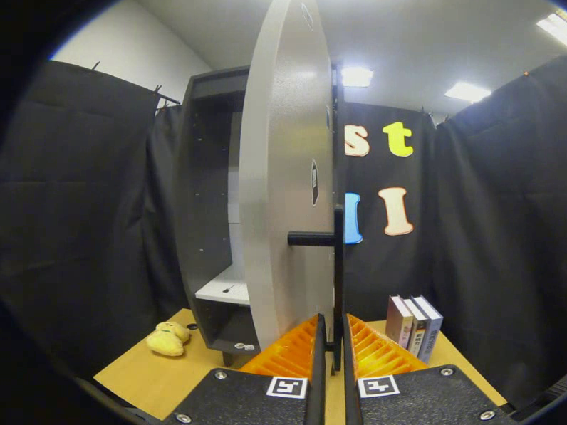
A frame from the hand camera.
Range to the white shelf near column 225, row 287?

about 58.1 centimetres

How far into the scene is the yellow plush toy near column 167, row 339, counting from the camera?

about 58.5 centimetres

Now determine: pixel column 499, row 292 or pixel column 415, row 120, which is farther from the camera?

pixel column 415, row 120

Give the 3D distance separating the white shelf near column 225, row 287 and the yellow plush toy near column 167, row 339.

about 34.6 centimetres

More than 60 centimetres between the camera and pixel column 417, row 223?

yes

Tell me whether pixel column 360, row 304 is closer to the camera than pixel column 140, row 228.

no

